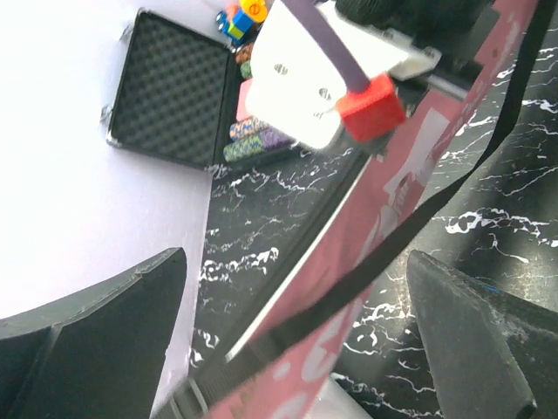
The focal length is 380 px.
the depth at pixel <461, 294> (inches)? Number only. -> 3.9
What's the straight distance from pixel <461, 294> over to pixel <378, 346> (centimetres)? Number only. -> 41.5
